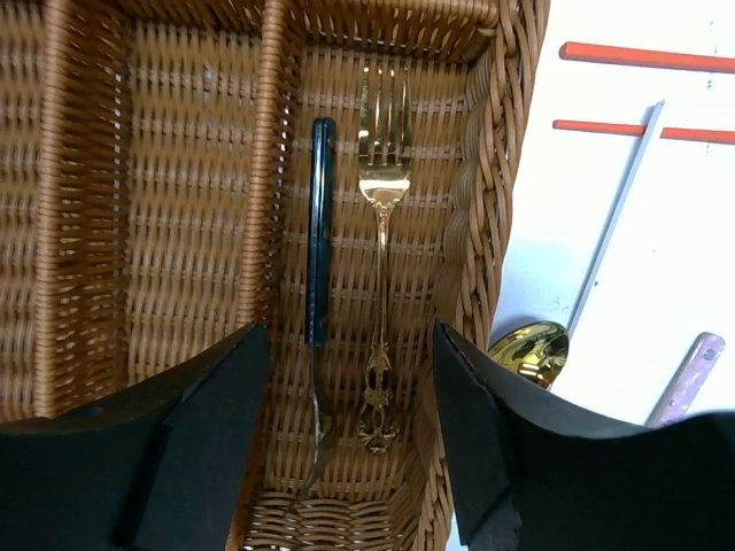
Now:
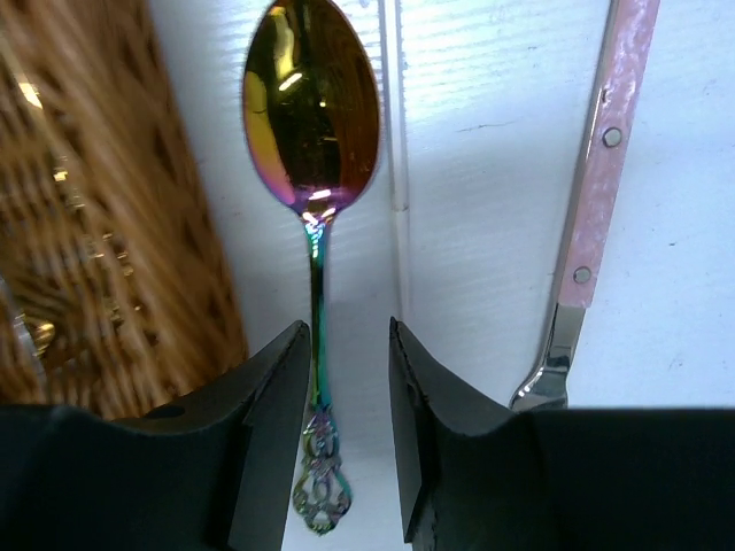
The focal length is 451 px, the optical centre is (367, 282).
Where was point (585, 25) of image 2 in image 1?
[670, 359]
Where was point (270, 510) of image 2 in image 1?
on the gripper
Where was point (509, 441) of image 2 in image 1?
on the gripper
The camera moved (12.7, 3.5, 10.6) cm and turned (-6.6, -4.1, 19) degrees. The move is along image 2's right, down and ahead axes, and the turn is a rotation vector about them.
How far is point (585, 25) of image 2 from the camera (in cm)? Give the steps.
In image 1: (670, 359)
Lens distortion: small
With the camera's turn undone = (670, 359) rotated by (6.6, 4.1, -19) degrees = (719, 197)
Parallax in y = 197 − 25 = 172 px
Pixels from centre = 197 − 282 = -85 px
Depth = (focal length × move down − pixels from centre × move ahead) ÷ parallax = (451 × 3.5 − (-85) × 10.6) ÷ 172 = (1578.5 − (-901)) ÷ 172 = 2479.5 ÷ 172 = 14.4 cm
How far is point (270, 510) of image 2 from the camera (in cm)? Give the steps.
In image 1: it moves with the camera, so can't triangulate
Depth by eye ≈ 9.3 cm
